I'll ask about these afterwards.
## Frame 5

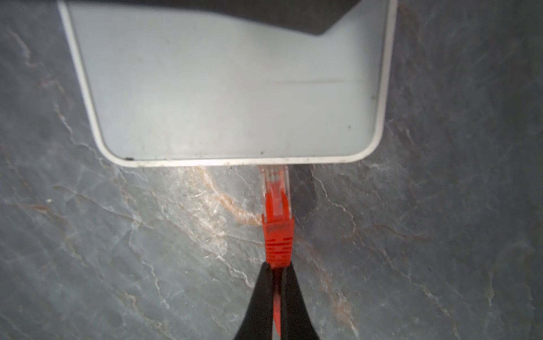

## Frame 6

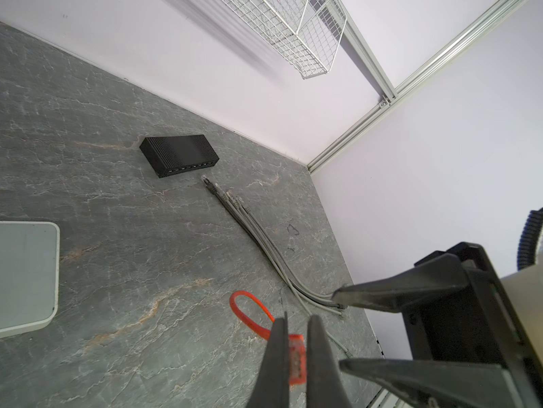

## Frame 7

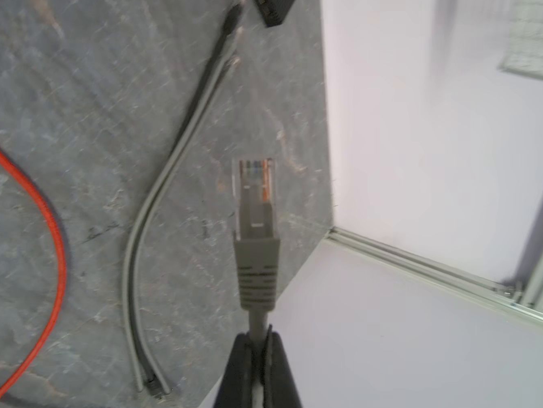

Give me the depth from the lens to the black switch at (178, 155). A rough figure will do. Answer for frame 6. That's 46 centimeters.
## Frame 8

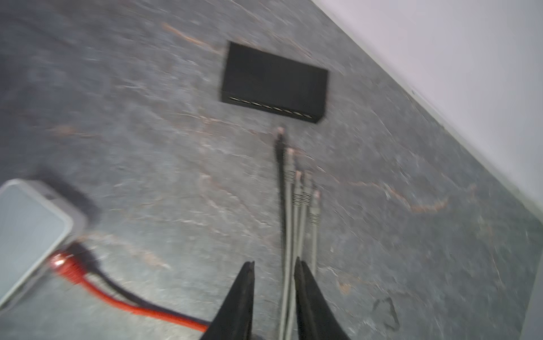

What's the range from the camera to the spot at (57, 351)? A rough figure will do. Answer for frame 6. Depth: 26 centimeters.
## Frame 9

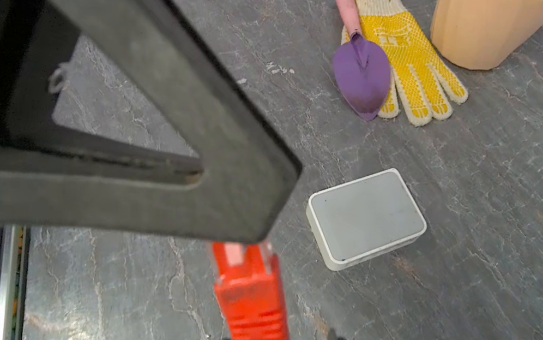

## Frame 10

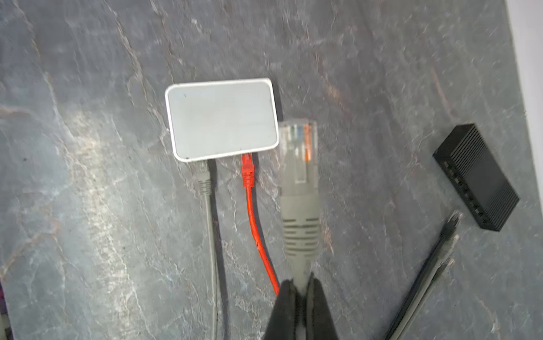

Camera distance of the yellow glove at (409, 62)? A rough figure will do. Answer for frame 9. The depth is 48 centimeters.
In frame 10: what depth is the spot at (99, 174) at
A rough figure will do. About 25 centimeters from the camera.
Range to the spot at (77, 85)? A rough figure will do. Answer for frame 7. About 21 centimeters from the camera.
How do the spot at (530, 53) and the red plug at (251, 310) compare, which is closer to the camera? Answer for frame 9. It looks like the red plug at (251, 310) is nearer.
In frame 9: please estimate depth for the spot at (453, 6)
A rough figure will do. It's about 43 centimeters away.
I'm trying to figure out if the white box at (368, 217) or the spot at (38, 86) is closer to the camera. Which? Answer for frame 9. The spot at (38, 86), by the look of it.
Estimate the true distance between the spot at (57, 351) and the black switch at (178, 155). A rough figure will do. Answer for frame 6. Roughly 31 centimeters in a straight line.
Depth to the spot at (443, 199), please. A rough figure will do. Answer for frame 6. 64 centimeters or so.
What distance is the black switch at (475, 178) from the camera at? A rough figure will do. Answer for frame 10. 31 centimeters or so.
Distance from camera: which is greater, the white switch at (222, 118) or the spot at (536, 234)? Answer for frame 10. The spot at (536, 234), I'd say.
